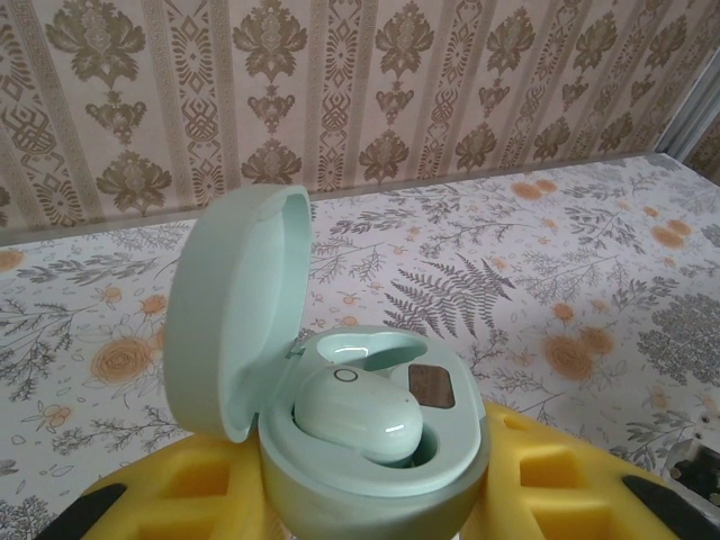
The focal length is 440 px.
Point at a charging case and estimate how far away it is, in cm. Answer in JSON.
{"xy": [239, 368], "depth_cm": 8.3}
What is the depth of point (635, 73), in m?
0.629
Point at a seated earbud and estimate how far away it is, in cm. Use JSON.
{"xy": [351, 407], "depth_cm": 7.3}
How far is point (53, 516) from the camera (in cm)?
25.0
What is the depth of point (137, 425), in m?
0.293
